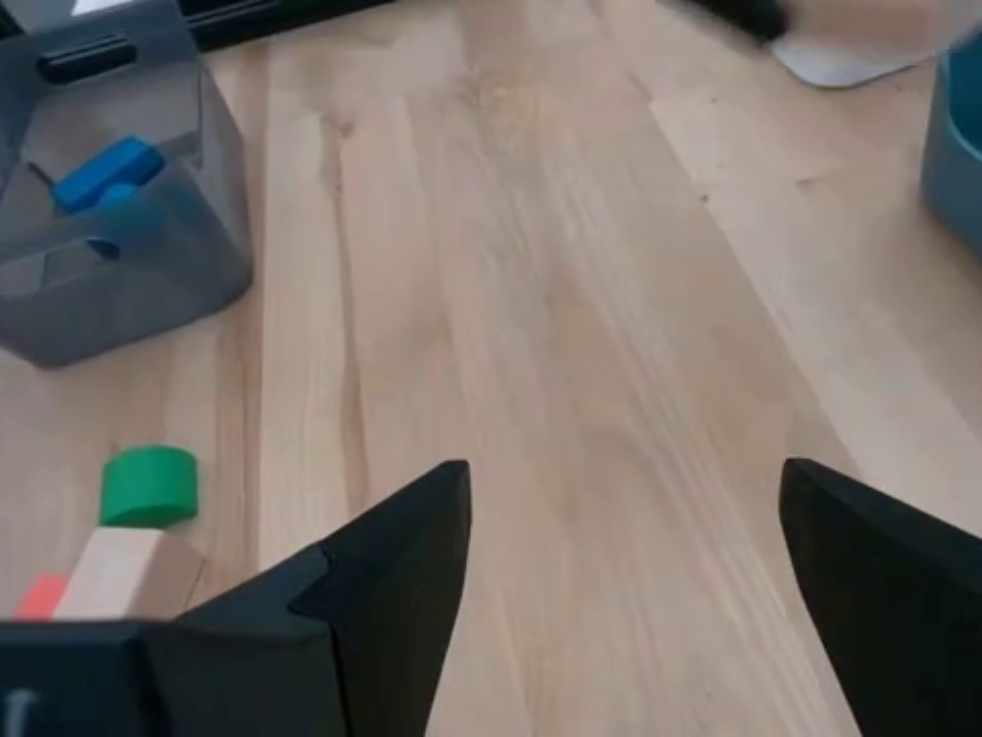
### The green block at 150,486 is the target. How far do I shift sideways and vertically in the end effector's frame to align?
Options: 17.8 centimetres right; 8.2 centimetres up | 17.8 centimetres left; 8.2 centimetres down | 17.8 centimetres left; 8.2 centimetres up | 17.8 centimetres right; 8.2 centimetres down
17.8 centimetres left; 8.2 centimetres down

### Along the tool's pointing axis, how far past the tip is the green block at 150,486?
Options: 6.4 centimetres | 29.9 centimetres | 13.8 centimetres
13.8 centimetres

